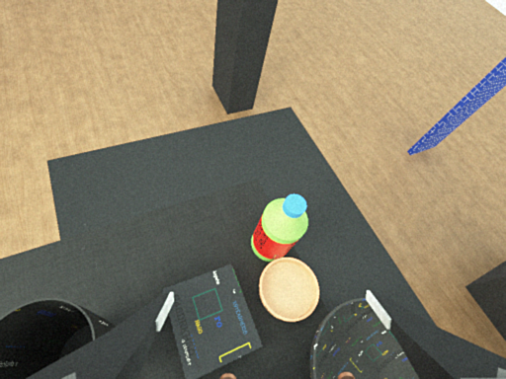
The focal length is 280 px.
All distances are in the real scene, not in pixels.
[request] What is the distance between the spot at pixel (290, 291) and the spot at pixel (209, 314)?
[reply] 13.9 centimetres
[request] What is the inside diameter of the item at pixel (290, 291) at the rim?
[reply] 9.2 centimetres
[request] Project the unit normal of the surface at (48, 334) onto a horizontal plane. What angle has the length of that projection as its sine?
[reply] 88 deg
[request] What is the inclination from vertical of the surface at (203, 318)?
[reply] 90 deg
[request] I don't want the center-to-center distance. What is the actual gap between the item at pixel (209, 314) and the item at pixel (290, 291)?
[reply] 2.7 centimetres
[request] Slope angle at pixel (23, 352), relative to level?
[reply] 88 deg
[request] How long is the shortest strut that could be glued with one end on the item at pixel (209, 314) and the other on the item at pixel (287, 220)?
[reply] 5.1 centimetres
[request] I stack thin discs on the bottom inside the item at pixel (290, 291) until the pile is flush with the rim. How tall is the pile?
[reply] 1.3 centimetres
